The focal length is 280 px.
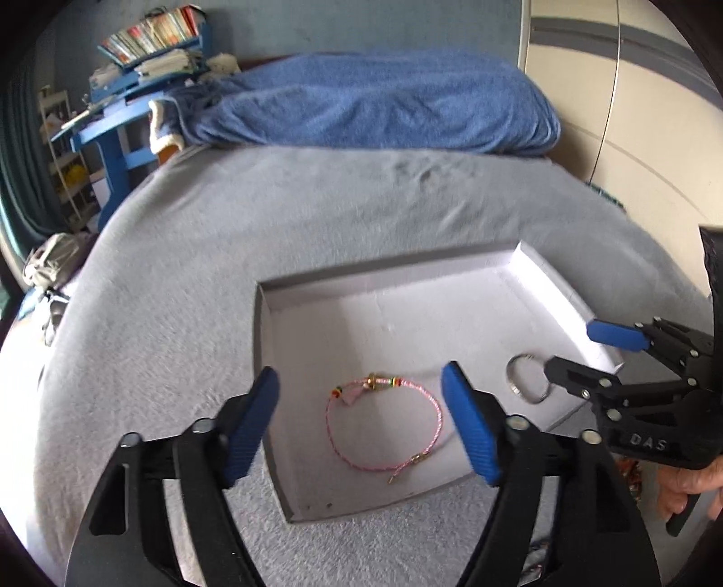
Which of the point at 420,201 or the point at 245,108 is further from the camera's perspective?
the point at 245,108

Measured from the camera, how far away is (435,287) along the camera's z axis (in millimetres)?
277

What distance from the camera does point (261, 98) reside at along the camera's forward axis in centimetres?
64.9

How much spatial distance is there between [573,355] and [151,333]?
0.422 m

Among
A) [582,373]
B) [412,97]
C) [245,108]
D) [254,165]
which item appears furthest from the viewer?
[412,97]

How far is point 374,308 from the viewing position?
10.09 inches

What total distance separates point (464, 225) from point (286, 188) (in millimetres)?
306

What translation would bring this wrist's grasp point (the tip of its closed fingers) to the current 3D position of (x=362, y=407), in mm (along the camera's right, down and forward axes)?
(0, 43, 58)

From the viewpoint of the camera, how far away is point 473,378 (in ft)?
0.670

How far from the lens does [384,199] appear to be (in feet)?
1.384

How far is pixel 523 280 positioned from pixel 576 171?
145.9 centimetres

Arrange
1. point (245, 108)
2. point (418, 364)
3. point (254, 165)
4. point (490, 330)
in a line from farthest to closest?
point (245, 108)
point (254, 165)
point (490, 330)
point (418, 364)

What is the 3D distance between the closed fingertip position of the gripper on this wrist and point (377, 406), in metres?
0.073

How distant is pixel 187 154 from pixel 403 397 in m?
0.779

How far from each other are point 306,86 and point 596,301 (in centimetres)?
95.6

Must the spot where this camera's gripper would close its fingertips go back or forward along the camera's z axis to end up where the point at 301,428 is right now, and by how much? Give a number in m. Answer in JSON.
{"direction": "forward", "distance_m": 0.044}

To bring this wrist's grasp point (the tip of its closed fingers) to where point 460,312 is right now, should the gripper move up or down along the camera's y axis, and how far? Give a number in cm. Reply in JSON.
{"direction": "up", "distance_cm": 2.1}

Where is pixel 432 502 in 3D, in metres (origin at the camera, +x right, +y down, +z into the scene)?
(0.045, 0.131, 0.139)

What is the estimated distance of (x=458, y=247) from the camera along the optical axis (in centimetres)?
27.0

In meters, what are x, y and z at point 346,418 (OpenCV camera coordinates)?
(-0.011, 0.084, 0.182)

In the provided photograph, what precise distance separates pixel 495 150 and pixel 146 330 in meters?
0.965

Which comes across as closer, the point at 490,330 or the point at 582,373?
the point at 582,373

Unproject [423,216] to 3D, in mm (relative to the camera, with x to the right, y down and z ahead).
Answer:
(91, -122, 396)

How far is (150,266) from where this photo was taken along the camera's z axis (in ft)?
0.957

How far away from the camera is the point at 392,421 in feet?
0.594

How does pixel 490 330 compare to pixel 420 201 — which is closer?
pixel 490 330

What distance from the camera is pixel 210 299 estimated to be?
0.261 meters
